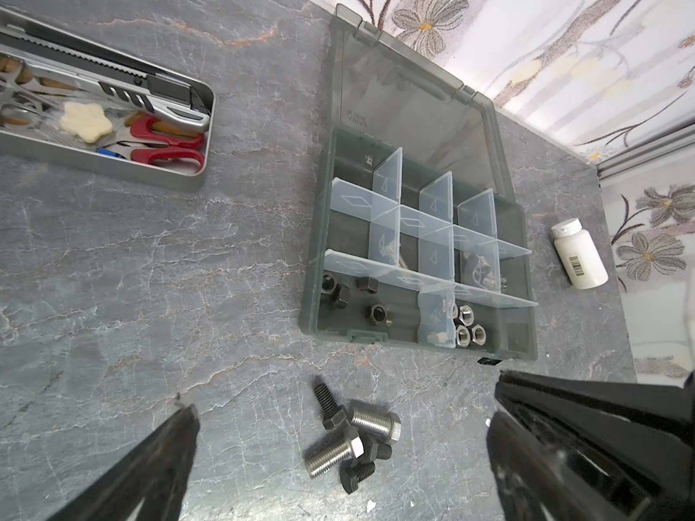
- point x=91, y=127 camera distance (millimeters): 212
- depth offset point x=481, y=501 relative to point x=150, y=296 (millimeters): 111
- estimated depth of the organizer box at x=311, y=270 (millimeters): 264
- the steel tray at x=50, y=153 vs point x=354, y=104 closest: steel tray at x=50, y=153
